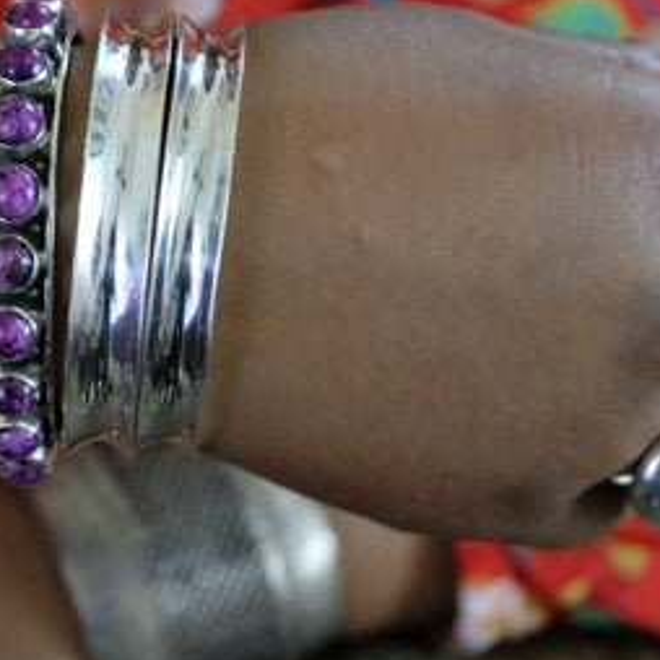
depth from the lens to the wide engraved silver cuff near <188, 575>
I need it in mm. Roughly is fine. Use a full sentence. The camera sees the wide engraved silver cuff near <188, 575> at a depth of 386 millimeters.
